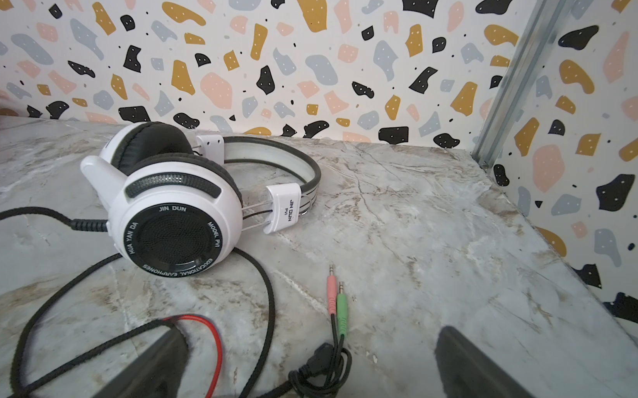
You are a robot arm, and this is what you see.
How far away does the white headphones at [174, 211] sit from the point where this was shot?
180mm
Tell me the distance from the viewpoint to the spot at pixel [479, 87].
447mm
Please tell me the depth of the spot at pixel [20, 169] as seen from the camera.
333mm
